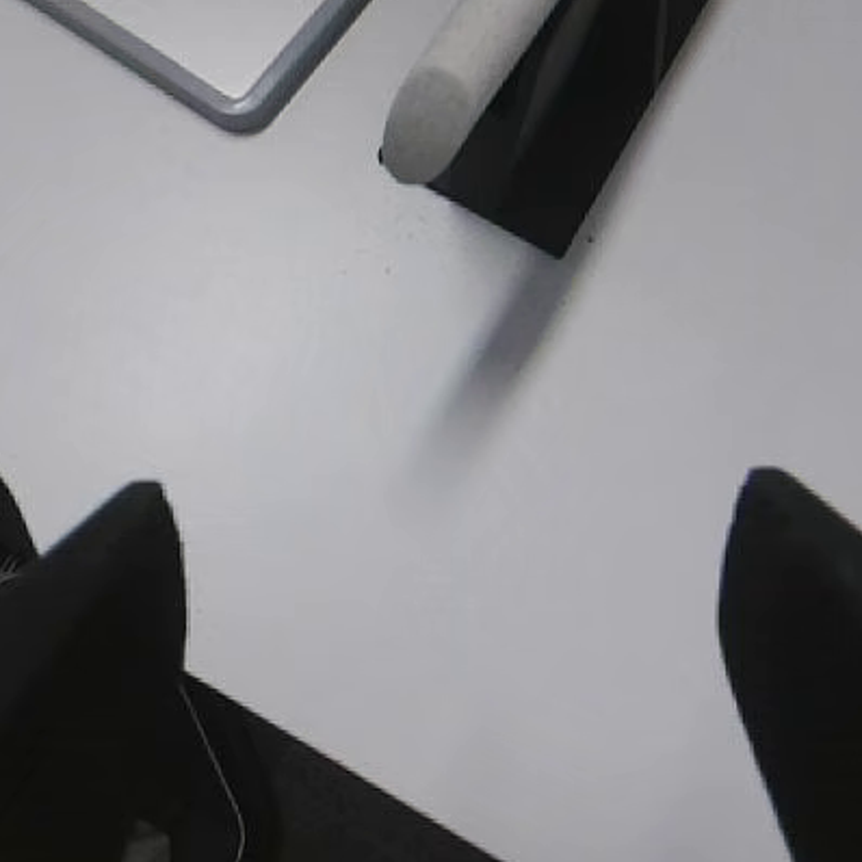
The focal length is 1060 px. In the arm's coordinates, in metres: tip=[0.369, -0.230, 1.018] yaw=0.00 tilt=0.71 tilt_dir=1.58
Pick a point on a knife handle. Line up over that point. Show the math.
Knife handle: at (490, 16)
Where the gripper would land: (452, 618)
Offset right in the image ≈ 0.009 m
Offset up in the image ≈ 0.130 m
Image right, in the arm's axes = (cos(yaw), sin(yaw)) = (cos(0.00), sin(0.00)) = (1.000, 0.000)
Image up, in the arm's axes = (-sin(yaw), cos(yaw)) = (0.000, 1.000)
Move = offset right · image right + offset up · image up = 0.009 · (1.000, 0.000) + 0.130 · (0.000, 1.000) = (0.009, 0.130) m
New position = tip + move = (0.369, -0.230) + (0.009, 0.130) = (0.378, -0.100) m
Length of the move = √(0.009² + 0.130²) = 0.130 m
Lined up before moving (within 0.02 m)? 0.130 ≥ 0.02, so no
